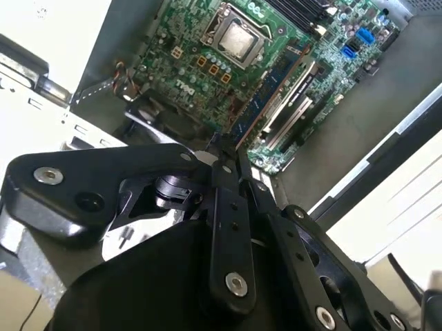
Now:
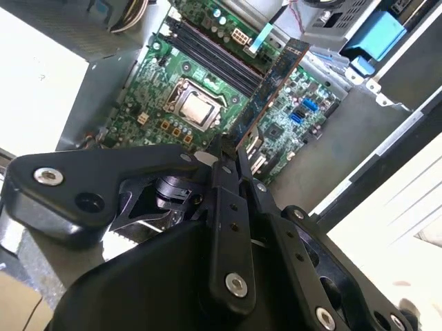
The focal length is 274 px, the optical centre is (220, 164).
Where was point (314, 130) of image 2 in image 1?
[368, 66]
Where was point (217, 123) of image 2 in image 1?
[260, 59]
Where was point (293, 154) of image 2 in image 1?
[342, 96]
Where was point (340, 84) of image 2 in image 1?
[399, 12]
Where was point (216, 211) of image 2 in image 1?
on the gripper
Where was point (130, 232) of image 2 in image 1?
hidden
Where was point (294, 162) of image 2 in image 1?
[342, 107]
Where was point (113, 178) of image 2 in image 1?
on the gripper
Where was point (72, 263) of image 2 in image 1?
on the gripper
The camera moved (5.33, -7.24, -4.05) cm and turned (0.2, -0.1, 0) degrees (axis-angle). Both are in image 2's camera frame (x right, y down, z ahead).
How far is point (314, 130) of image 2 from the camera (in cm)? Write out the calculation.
In image 1: (368, 66)
Lens distortion: small
Without the rotation = (368, 66) rotated by (-0.2, 0.1, 0) degrees = (368, 67)
Shift in y = 67 − 130 = -63 px
Pixels from centre = 67 − 164 = -97 px
Depth = (focal length × move down − pixels from centre × move ahead) / shift = (274 × (-7.24) − (-97) × (-4.05)) / (-63) = (-1983.76 − 392.85) / (-63) = -2376.61 / (-63) = 37.7 cm
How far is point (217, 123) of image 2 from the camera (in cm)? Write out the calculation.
In image 1: (260, 59)
Lens distortion: small
Without the rotation = (260, 59) rotated by (-0.2, 0.1, 0) degrees = (260, 60)
Shift in y = 60 − 123 = -63 px
Pixels from centre = 60 − 164 = -104 px
Depth = (focal length × move down − pixels from centre × move ahead) / shift = (274 × (-7.24) − (-104) × (-4.05)) / (-63) = (-1983.76 − 421.2) / (-63) = -2404.96 / (-63) = 38.2 cm
